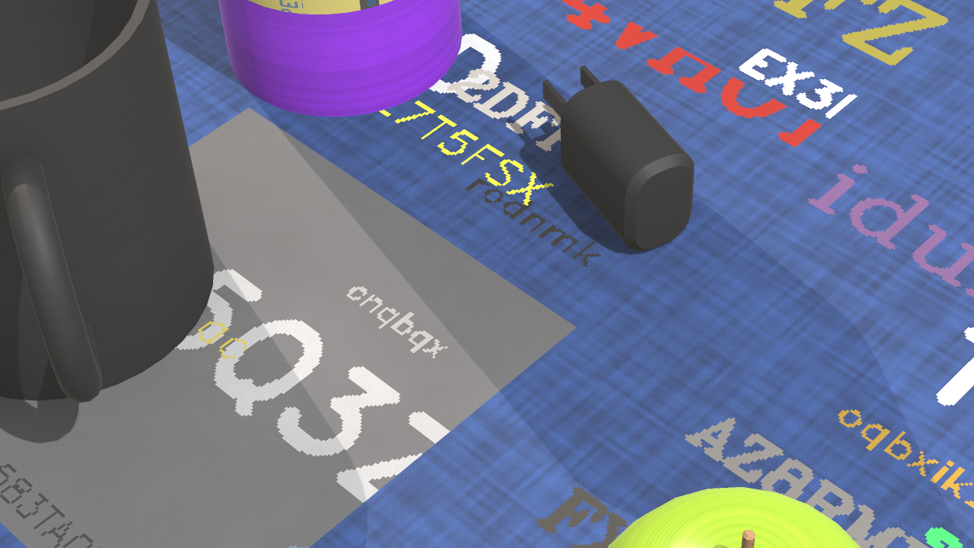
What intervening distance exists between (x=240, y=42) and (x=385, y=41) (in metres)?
0.05

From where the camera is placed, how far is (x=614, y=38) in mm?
577

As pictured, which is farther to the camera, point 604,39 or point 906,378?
point 604,39

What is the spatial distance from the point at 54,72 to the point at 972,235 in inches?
10.36

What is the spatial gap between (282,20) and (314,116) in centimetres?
3.7

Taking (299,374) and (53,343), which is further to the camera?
(299,374)

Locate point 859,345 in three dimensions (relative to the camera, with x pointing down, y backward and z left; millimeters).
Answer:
(19, -483, -100)

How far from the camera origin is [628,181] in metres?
0.49

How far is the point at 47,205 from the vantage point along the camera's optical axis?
1.346 ft

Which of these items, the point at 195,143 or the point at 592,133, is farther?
the point at 195,143

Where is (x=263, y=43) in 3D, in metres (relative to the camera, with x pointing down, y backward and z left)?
(-0.070, -0.543, 0.068)

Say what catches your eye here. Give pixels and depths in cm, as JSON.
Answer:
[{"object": "mug", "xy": [97, 198], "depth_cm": 44.0}]

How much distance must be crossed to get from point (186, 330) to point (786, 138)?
0.19 m

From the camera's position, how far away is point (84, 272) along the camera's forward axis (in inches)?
17.82

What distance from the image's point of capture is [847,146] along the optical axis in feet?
1.76

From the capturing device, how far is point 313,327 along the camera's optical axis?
1.626 feet

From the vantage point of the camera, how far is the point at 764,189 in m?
0.53

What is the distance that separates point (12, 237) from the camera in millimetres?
437
